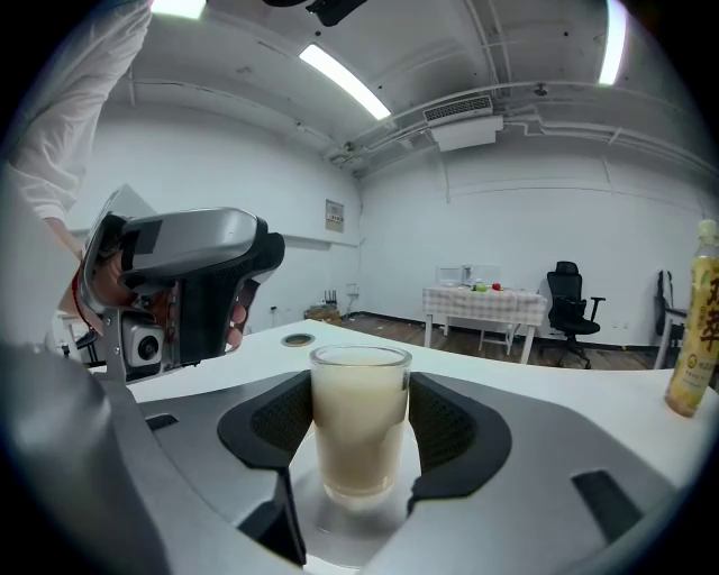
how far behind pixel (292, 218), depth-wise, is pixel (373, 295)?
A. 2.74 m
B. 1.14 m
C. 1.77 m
B
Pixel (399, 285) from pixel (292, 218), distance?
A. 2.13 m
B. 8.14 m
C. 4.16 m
A
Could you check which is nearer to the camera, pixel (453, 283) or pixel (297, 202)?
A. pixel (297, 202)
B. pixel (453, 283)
B
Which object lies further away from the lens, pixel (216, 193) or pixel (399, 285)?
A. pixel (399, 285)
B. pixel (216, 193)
A
